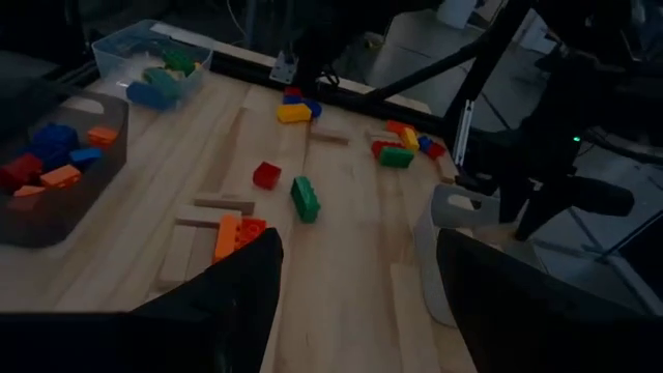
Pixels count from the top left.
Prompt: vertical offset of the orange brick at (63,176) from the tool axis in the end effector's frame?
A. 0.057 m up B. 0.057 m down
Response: B.

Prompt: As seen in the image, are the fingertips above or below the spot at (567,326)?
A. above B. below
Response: A.

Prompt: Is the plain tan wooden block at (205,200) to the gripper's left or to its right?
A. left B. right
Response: A.

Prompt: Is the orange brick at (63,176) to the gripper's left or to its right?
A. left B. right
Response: A.

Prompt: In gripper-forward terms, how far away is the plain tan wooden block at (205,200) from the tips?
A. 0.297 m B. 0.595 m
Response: A.

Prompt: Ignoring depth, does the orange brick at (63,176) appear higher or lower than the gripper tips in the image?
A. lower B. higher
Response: B.

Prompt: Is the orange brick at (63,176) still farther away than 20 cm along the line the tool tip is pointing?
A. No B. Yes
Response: B.

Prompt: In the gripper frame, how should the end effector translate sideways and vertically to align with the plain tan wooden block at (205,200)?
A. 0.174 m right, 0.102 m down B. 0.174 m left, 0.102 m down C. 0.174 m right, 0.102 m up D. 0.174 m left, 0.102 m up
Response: B.

